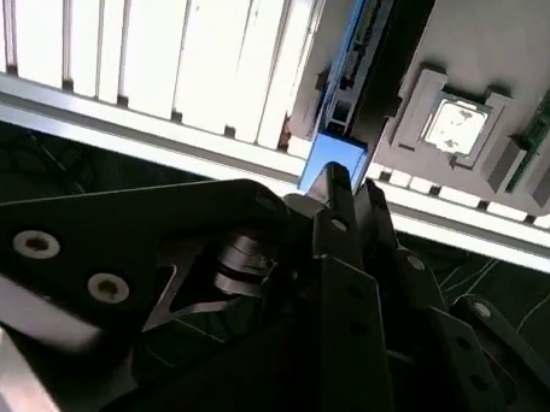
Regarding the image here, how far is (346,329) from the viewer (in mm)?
82

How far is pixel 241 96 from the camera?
344 millimetres

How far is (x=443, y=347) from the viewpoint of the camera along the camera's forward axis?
8.8cm

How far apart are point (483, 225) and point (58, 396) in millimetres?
358

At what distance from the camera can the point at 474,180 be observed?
1.104 ft

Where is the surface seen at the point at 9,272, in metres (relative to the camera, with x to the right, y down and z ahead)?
(-0.037, 0.010, 0.069)

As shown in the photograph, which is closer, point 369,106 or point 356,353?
point 356,353

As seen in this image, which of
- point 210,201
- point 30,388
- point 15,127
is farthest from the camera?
point 15,127

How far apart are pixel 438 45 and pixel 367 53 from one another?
0.512 ft

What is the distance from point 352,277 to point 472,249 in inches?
12.27

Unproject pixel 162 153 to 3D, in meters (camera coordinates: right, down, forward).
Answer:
(-0.084, -0.039, 0.369)

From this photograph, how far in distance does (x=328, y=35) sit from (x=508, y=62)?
0.116 m

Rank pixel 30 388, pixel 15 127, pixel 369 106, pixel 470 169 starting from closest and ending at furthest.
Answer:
pixel 30 388
pixel 369 106
pixel 470 169
pixel 15 127

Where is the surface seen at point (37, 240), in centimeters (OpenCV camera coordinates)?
(-3.7, 0.5, 7.7)

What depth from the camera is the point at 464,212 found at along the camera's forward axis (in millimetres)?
361

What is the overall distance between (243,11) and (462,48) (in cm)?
14.2

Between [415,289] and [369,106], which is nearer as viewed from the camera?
[415,289]

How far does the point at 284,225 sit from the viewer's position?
113 millimetres

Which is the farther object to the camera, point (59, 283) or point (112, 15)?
point (112, 15)

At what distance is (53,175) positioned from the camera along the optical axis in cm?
136.7

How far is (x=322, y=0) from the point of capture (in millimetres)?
307

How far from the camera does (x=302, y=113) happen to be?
0.331 metres

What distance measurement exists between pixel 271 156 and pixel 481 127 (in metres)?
0.149
